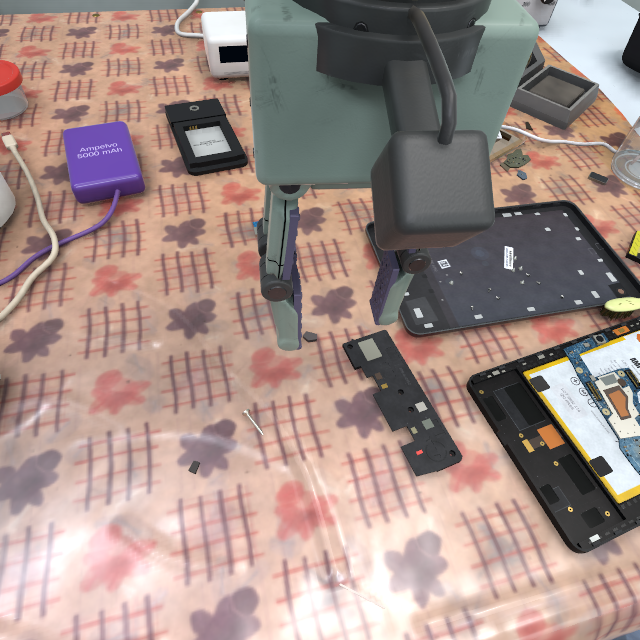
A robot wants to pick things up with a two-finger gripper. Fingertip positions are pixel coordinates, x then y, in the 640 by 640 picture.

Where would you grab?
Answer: [[164, 144], [241, 131]]

